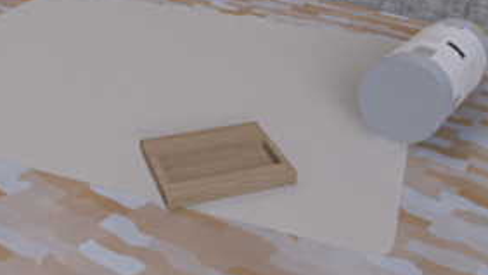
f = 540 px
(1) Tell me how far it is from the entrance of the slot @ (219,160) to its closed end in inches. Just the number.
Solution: 0.3
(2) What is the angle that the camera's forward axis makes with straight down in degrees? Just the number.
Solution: 59
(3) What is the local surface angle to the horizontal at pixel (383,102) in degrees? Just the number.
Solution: 90
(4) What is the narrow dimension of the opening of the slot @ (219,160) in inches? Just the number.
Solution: 1.1
